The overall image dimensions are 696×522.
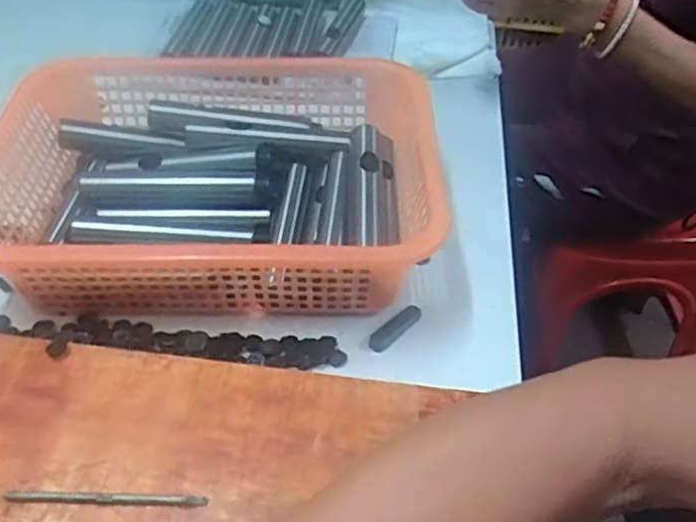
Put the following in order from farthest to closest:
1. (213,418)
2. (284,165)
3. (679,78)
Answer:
(679,78) > (284,165) > (213,418)

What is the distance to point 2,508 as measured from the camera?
0.380 meters

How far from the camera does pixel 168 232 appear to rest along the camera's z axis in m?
0.529

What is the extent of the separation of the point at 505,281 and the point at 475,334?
59mm

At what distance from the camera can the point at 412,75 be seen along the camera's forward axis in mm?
577

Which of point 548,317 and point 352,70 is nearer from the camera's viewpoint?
point 352,70

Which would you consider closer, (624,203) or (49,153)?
(49,153)

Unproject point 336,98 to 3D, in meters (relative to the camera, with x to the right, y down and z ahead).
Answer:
(-0.010, -0.144, 0.606)

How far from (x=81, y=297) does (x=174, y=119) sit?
19.0 cm

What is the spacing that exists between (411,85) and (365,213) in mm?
138

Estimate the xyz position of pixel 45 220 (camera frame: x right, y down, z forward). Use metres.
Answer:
(-0.244, -0.033, 0.541)

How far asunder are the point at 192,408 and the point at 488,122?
436 mm

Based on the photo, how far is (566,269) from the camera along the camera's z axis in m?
1.000

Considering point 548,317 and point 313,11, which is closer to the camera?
point 313,11

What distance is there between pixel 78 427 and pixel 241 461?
10.9 cm

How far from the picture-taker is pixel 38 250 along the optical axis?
0.426 meters

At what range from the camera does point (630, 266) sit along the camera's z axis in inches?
38.51

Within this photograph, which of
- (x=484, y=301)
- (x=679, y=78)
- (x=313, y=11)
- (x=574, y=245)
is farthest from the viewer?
(x=574, y=245)

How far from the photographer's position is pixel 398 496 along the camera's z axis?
0.967 feet

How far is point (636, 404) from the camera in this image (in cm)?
29.9

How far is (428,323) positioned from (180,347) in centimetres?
18.2

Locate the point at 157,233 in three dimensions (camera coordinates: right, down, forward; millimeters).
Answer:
(-149, -22, 525)

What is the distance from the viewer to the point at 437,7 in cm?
88.2
